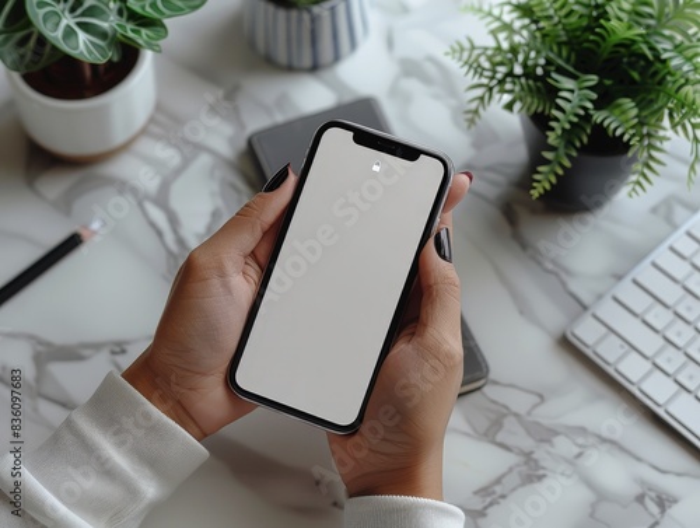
What's the distance to the smartphone near 340,275 from the camera position? Answer: 0.742m
In this image, is the dark gray notebook over 0.3m away from the camera? Return a boolean. Answer: True
Give me the range from the camera to the spot at pixel 555,439. Answer: 0.771m
the camera and the spot at pixel 359,446 less than 1m apart? Return a boolean. Answer: True
Please determine how far apart the dark gray notebook near 296,151 and the smartphone near 340,275 are. Answer: 0.102m
